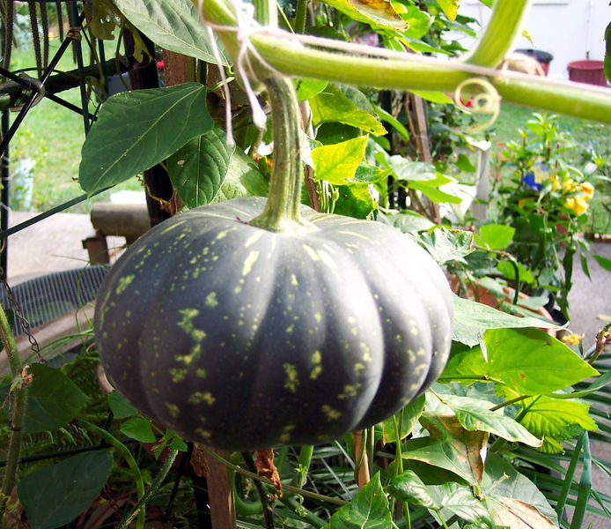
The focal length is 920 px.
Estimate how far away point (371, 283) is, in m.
0.49
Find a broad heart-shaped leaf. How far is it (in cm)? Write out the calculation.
Location: (140, 132)
Edge pixels: (78, 173), (205, 90)
Apparent size = sqrt((205 - 78)^2 + (173 - 90)^2) = 152 px
Real size: about 9.7 cm
Distance = focal length * real size / apparent size = 920 * 9.7 / 152 = 58.7 cm
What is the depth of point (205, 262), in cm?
47.9
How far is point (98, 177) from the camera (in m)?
0.56
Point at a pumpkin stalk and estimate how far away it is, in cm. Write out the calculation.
Location: (283, 159)
Edge pixels: (283, 78), (283, 231)
Apparent size = 231 - 78 = 153 px
Real size: about 8.1 cm
Distance = focal length * real size / apparent size = 920 * 8.1 / 153 = 48.7 cm
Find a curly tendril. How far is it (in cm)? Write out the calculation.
Location: (479, 100)
Edge pixels: (467, 79), (491, 123)
Apparent size = sqrt((491 - 467)^2 + (123 - 79)^2) = 50 px
Real size: about 2.3 cm
Distance = focal length * real size / apparent size = 920 * 2.3 / 50 = 42.3 cm
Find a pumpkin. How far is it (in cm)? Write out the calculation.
Location: (271, 322)
Edge pixels: (94, 324), (451, 316)
Apparent size = sqrt((451 - 94)^2 + (324 - 316)^2) = 357 px
Real size: about 18.6 cm
Distance = focal length * real size / apparent size = 920 * 18.6 / 357 = 47.9 cm
